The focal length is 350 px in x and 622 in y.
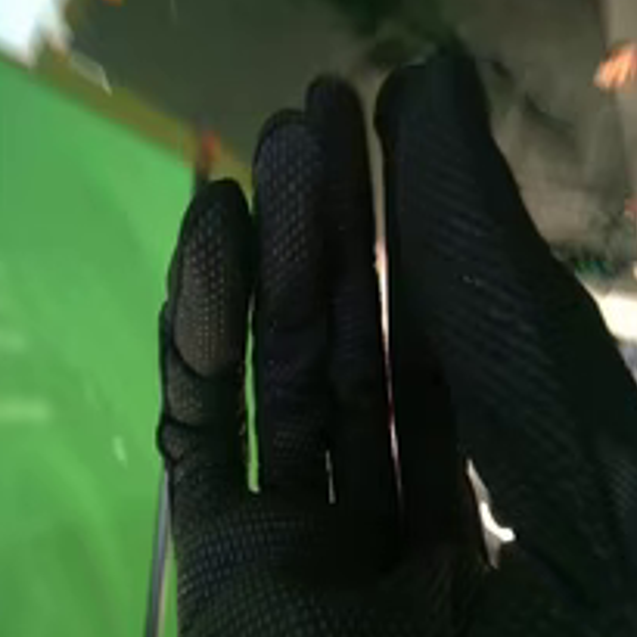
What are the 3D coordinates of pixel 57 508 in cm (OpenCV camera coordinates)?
(-80.3, 32.8, 110.4)

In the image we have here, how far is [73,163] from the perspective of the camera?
3.348 ft

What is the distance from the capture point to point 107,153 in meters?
1.064

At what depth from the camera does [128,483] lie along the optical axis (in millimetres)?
1230

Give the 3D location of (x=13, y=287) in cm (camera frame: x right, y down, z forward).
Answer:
(-83.5, -4.8, 98.2)

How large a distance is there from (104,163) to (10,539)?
66.6 cm

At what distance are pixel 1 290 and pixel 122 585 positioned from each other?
671 millimetres

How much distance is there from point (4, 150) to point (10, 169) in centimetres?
2.8

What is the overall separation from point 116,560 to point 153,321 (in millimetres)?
491

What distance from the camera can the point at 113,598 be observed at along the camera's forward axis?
1253mm

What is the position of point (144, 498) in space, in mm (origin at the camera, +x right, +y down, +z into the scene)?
(-620, 362, 1274)

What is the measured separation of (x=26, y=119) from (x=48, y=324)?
0.320m

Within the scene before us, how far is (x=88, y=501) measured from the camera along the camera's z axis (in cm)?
115.6

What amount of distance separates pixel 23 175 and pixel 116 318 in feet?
1.039

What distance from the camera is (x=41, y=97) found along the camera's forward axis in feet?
3.164

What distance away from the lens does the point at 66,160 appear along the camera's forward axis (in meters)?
1.010

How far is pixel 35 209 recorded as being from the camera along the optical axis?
3.241 feet

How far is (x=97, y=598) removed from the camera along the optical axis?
47.77 inches
